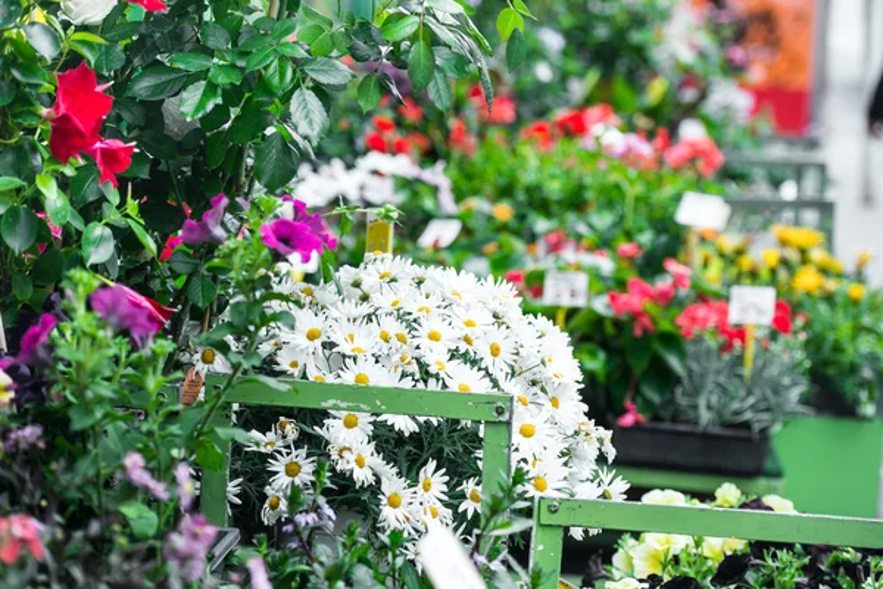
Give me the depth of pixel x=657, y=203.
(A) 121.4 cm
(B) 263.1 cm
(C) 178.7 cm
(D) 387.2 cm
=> D
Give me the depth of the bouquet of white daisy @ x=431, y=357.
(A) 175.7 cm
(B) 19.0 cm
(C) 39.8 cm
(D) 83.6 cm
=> A
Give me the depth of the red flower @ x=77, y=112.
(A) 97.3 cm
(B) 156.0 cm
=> B
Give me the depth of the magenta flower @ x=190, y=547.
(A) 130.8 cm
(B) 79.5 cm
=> A
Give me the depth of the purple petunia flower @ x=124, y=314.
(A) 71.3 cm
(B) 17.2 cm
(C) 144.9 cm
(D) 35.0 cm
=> C
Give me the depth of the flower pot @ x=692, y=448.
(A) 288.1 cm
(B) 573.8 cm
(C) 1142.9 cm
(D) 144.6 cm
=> A
